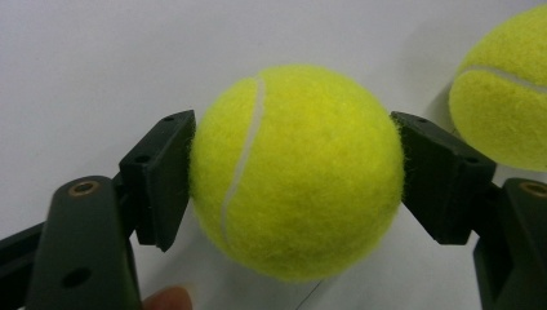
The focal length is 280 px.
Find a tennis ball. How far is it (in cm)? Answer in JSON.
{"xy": [297, 153], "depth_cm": 5.6}
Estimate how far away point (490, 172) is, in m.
0.072
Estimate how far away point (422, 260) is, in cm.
11.9
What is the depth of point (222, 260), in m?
0.110
